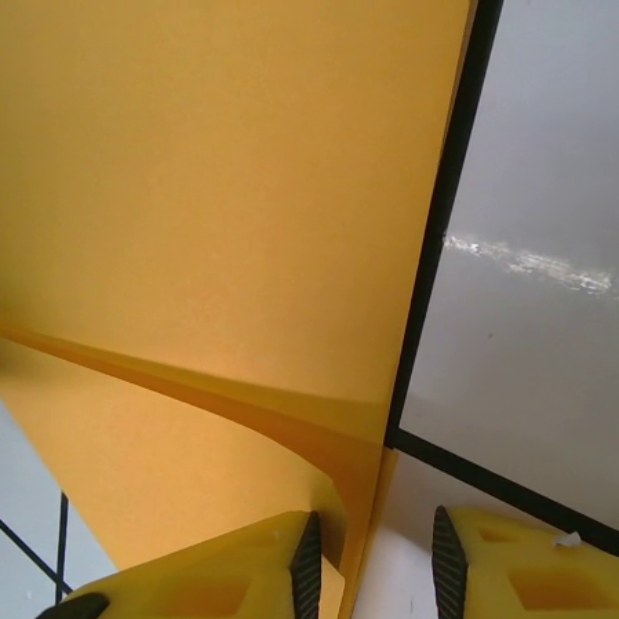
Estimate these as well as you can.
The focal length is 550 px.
<question>Quick one: lateral offset from the jaws to the orange-yellow paper at [190, 182]?</question>
<answer>Looks like 34 mm to the left.</answer>
<question>If we only count the gripper's forward direction, how far is the orange-yellow paper at [190, 182] from the fingertips?</question>
<answer>Close to 32 mm.</answer>
